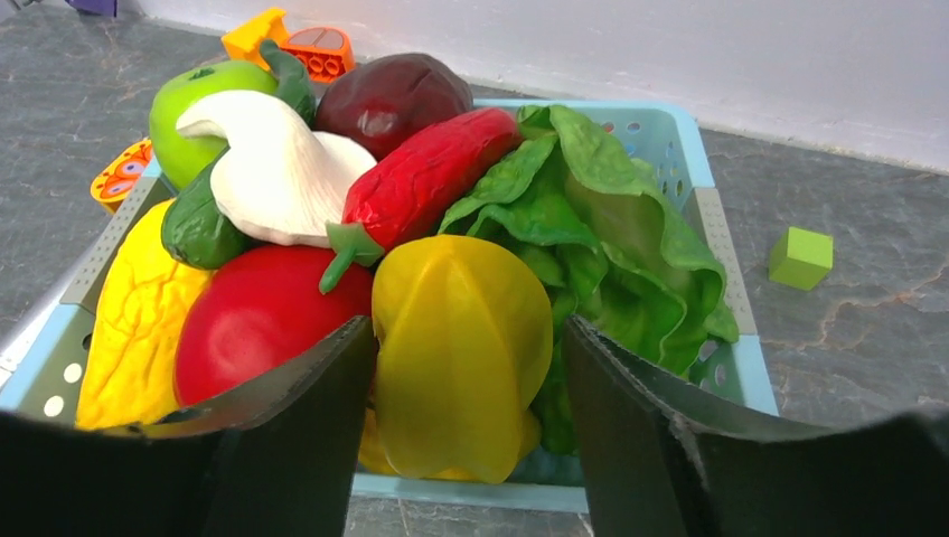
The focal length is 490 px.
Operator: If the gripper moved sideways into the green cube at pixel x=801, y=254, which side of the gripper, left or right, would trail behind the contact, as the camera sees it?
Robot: left
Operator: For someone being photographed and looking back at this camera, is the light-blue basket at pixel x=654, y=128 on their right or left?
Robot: left
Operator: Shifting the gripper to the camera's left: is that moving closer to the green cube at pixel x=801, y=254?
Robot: no
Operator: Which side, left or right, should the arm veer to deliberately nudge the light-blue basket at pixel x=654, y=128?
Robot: right
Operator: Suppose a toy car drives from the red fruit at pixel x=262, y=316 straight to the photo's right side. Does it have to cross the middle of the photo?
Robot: yes
